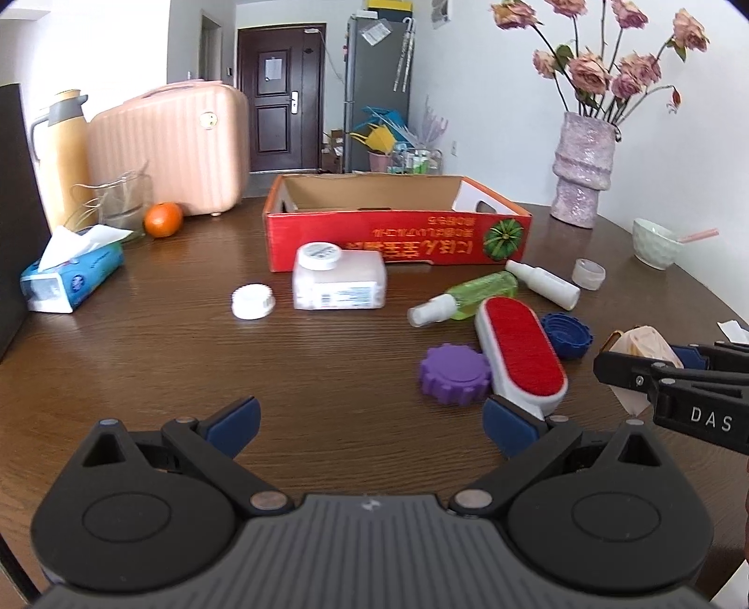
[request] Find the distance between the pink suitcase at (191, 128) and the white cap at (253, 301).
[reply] 0.374 metres
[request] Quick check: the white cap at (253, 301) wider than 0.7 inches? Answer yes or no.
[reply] yes
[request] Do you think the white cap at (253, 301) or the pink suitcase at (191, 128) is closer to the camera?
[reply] the white cap
